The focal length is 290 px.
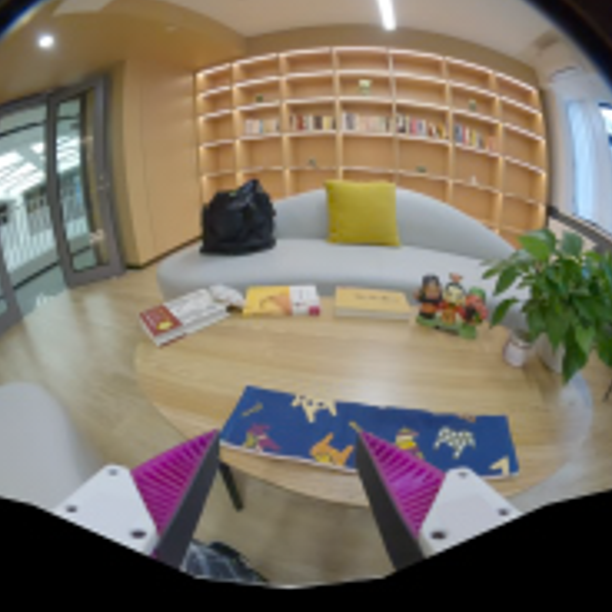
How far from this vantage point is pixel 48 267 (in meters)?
2.521

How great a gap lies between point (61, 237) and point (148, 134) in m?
1.297

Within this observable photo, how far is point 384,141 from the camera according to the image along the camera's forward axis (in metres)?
2.585

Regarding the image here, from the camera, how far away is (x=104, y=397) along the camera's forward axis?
1.039 m

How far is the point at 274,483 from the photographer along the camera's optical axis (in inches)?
13.62

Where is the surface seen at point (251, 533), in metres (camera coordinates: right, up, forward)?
(-0.146, -0.638, 0.620)

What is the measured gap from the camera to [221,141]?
2832 millimetres

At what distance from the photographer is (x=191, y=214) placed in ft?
9.838

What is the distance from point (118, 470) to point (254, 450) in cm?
34.5

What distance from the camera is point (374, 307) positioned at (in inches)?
29.65

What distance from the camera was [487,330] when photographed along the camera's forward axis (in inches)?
27.55

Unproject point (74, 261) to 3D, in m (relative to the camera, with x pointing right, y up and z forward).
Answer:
(-2.333, 0.509, 2.234)

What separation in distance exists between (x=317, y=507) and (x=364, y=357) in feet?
1.641

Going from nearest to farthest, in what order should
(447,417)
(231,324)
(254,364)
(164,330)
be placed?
(447,417) → (254,364) → (164,330) → (231,324)

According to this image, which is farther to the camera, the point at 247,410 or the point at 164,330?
the point at 164,330

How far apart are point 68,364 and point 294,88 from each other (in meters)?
3.216

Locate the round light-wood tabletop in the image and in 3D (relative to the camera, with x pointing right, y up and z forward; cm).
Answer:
(201, 380), at (-20.5, -14.5, 53.2)

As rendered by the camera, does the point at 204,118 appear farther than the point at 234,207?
Yes

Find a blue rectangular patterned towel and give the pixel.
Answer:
(374, 434)
